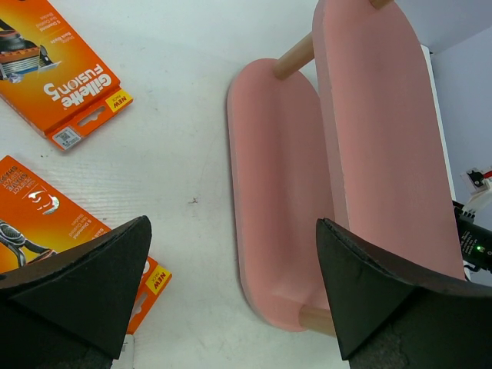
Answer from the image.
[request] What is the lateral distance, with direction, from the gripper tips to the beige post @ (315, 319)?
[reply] Roughly 9.5 cm to the right.
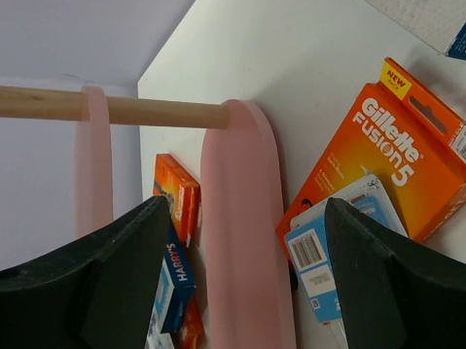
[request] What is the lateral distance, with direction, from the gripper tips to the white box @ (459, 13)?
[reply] Roughly 11.8 cm to the right.
